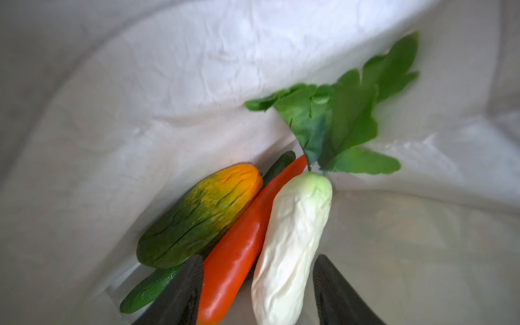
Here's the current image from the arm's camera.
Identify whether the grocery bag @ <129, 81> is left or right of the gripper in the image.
left
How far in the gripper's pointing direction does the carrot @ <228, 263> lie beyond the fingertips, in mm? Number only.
37
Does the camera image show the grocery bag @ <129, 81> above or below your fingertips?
above
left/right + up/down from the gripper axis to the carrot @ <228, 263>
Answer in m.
left by 0.023 and down by 0.048
